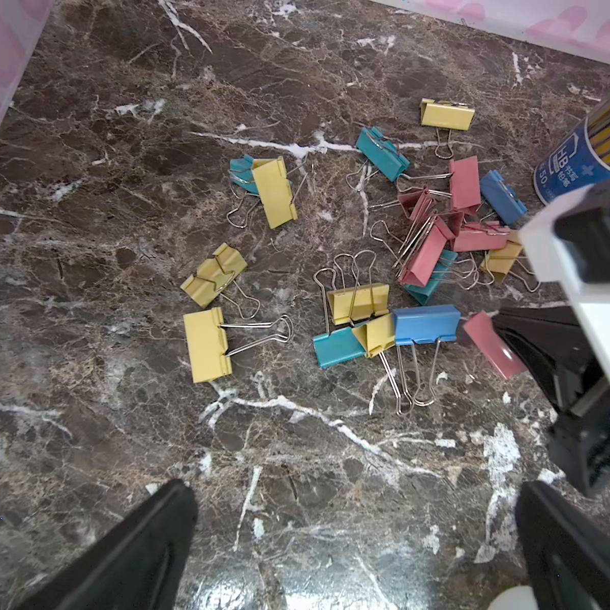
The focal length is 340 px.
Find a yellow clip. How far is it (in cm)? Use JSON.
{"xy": [270, 176], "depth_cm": 27.4}
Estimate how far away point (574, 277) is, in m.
0.14
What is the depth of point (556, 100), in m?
0.39
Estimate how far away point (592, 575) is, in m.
0.07
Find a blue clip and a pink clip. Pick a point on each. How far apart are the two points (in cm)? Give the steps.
Blue clip: pixel (374, 145), depth ≈ 32.9 cm
Pink clip: pixel (466, 193), depth ≈ 32.9 cm
Offset across the image ≈ 9.8 cm
Depth offset = 32.9 - 32.9 = 0.0 cm
Straight-line distance = √(offset across the image² + depth offset²) = √(9.8² + 0.0²) = 9.8 cm
